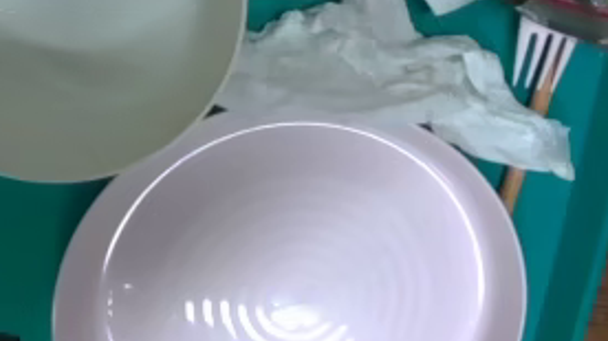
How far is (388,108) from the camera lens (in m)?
0.247

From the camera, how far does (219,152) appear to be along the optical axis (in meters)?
0.278

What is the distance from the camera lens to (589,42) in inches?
10.34

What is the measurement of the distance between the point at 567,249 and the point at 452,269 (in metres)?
0.052

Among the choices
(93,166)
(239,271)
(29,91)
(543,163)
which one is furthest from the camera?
(239,271)

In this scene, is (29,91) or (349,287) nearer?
(29,91)

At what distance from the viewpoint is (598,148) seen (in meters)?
0.289

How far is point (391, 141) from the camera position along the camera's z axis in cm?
27.9

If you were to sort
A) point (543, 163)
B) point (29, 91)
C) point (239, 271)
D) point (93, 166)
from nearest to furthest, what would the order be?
point (93, 166), point (29, 91), point (543, 163), point (239, 271)

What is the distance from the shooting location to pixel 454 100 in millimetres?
256

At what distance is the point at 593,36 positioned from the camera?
10.26 inches

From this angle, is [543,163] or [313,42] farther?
[543,163]

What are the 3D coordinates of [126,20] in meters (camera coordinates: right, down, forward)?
(-0.063, -0.054, 0.260)

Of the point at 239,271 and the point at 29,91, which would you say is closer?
the point at 29,91

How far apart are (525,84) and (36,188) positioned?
19.4 centimetres

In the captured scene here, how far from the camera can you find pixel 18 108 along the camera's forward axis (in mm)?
249

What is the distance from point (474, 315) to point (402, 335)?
0.033m

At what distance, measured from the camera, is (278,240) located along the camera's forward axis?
29.5 cm

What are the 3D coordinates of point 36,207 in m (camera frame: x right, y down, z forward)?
(-0.101, 0.014, 0.286)

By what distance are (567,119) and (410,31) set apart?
82 mm

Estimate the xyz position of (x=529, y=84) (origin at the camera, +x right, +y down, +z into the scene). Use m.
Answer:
(0.090, -0.034, 0.278)

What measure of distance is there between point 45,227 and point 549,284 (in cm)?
21.3

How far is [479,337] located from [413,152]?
0.305 ft
